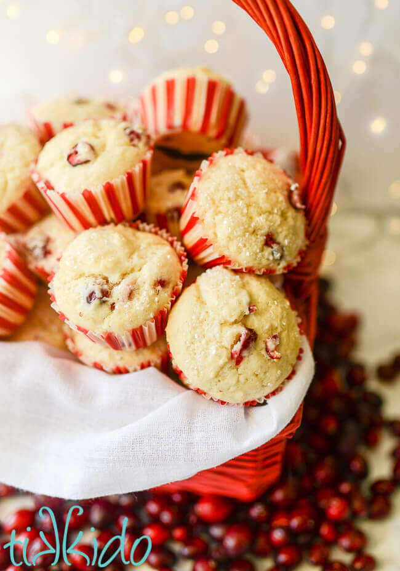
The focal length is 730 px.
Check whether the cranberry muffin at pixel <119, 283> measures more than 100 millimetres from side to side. nope
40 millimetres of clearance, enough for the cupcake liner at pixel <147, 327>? nope
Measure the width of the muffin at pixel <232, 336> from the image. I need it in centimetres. 6.2 centimetres
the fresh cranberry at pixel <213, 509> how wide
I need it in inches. 0.6 inches
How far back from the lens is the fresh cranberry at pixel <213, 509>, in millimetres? 405 millimetres
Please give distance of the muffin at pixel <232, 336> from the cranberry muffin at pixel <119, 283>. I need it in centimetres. 5.9 centimetres
